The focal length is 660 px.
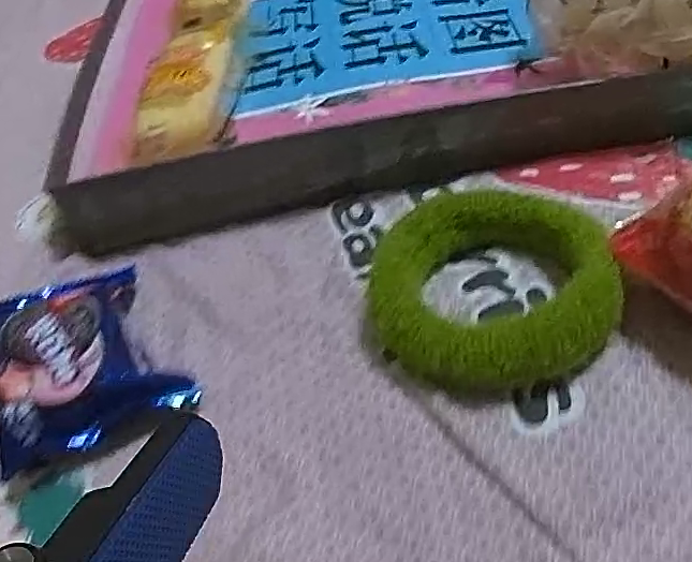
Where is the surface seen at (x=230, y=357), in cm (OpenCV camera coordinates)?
(-3.8, 2.5, 21.5)

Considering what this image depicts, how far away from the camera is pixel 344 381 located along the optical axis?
20.0cm

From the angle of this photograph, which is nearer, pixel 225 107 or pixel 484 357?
pixel 484 357

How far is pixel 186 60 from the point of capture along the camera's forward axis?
0.922 ft

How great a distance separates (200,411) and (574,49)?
19.2cm

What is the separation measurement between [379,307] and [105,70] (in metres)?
0.216

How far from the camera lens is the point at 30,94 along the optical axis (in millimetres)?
343

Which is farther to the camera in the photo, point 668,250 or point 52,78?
point 52,78

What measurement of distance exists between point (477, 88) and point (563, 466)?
178 millimetres

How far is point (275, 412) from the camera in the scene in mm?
197

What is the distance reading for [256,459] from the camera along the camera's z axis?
0.614ft

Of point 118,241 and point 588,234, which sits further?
point 118,241

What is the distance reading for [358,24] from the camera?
1.076 ft

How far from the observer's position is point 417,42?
0.310m

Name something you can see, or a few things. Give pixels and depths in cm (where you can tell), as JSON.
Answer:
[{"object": "green fuzzy ring", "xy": [492, 292]}, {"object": "dark tray", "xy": [405, 146], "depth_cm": 24.3}, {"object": "blue cookie packet", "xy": [68, 361], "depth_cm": 19.4}]

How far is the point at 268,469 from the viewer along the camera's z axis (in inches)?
7.26

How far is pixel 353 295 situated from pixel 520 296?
0.056 m

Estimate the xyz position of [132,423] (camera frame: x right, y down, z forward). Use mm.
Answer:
(-68, 44, 198)
